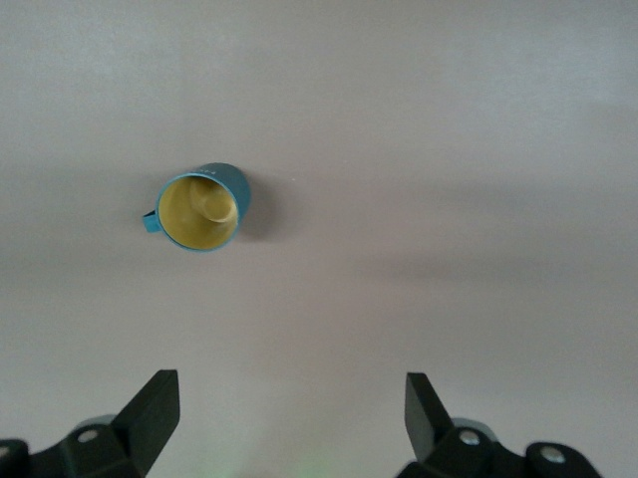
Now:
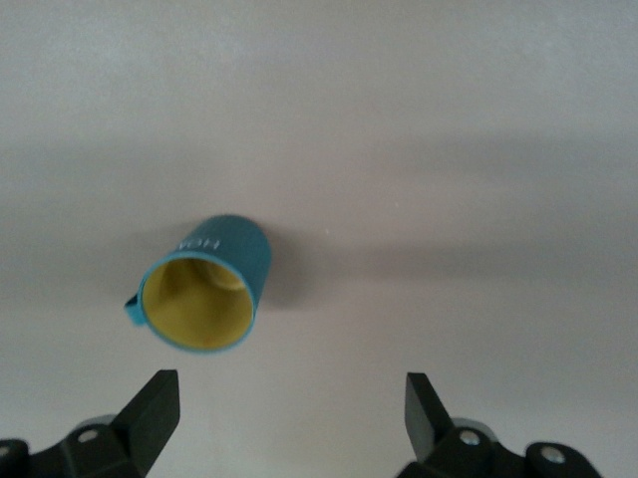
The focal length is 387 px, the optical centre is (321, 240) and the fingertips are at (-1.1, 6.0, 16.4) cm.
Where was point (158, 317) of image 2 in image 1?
[168, 225]
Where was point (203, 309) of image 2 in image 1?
[198, 226]
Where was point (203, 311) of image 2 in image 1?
[198, 228]
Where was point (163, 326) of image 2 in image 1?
[172, 232]
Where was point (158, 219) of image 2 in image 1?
[166, 163]
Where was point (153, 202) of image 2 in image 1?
[163, 149]
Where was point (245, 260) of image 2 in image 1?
[234, 187]
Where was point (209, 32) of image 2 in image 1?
[215, 26]
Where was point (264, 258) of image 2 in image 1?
[246, 192]
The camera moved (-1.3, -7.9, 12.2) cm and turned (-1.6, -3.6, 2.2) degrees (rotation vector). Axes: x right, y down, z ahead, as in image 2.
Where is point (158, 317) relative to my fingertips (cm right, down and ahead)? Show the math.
Match in image 1: (168, 225)
Lens distortion: small
Corrected for the turn = (168, 225) rotated by (1.6, 3.6, -2.2) degrees = (195, 220)
Parallax in y = 220 - 317 = -97 px
Pixels from centre = 220 - 240 = -20 px
Depth = (focal length * move down - pixels from centre * move ahead) / parallax = (387 * (-7.9) - (-20) * 12.2) / (-97) = (-3057.3 - (-244)) / (-97) = -2813.3 / (-97) = 29.0 cm
Right of the camera = (x - centre x) * depth / focal length = (158 - 321) * 29.0 / 387 = -12.2 cm
Down from the camera = (y - centre y) * depth / focal length = (317 - 240) * 29.0 / 387 = 5.8 cm
From the fingertips = (right, down, depth) - fingertips = (-12.2, 5.8, 29.0) - (-1.1, 6.0, 16.4) = (-11.1, -0.2, 12.6) cm
Between the fingers? no
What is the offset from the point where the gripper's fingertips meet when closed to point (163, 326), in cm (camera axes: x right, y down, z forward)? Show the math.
Match in image 1: (172, 232)
Lens distortion: small
Corrected for the turn = (172, 232) rotated by (1.6, 3.6, -2.2) degrees = (199, 227)
Parallax in y = 227 - 326 = -99 px
Pixels from centre = 227 - 240 = -13 px
Depth = (focal length * move down - pixels from centre * move ahead) / parallax = (387 * (-7.9) - (-13) * 12.2) / (-99) = (-3057.3 - (-158.6)) / (-99) = -2898.7 / (-99) = 29.3 cm
Right of the camera = (x - centre x) * depth / focal length = (163 - 321) * 29.3 / 387 = -12.0 cm
Down from the camera = (y - centre y) * depth / focal length = (326 - 240) * 29.3 / 387 = 6.5 cm
From the fingertips = (right, down, depth) - fingertips = (-12.0, 6.5, 29.3) - (-1.1, 6.0, 16.4) = (-10.9, 0.5, 12.9) cm
Between the fingers? no
